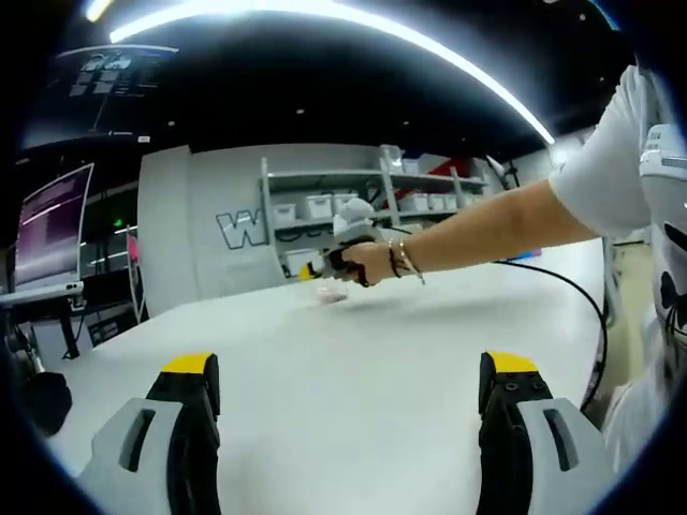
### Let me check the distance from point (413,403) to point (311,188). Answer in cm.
~282.6 centimeters

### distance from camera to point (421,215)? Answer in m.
Around 3.043 meters.

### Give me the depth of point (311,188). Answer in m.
Approximately 2.727 meters.

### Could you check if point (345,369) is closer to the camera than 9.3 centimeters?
No

